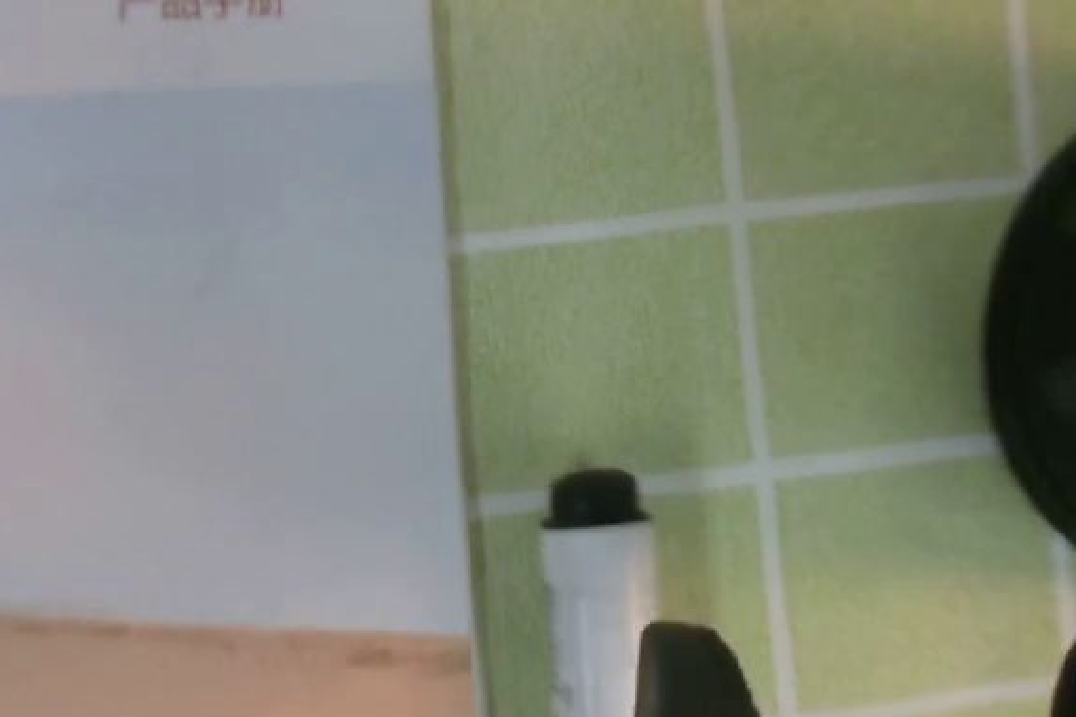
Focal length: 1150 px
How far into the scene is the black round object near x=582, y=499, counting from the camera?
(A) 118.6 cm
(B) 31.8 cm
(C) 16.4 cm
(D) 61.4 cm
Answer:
C
